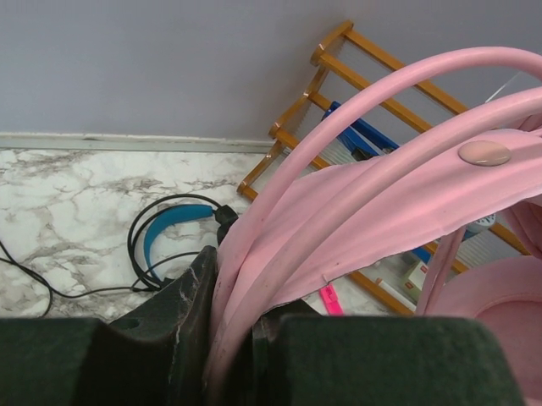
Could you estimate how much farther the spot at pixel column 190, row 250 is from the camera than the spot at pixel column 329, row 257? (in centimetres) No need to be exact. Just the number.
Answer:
55
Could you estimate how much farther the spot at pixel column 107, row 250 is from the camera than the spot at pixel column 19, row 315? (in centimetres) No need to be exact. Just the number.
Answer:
8
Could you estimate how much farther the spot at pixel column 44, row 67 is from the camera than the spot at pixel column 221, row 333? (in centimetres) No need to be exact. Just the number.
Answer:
45
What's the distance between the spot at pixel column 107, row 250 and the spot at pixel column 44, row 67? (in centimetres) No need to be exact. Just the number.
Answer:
30
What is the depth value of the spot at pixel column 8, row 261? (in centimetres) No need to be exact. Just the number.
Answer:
54
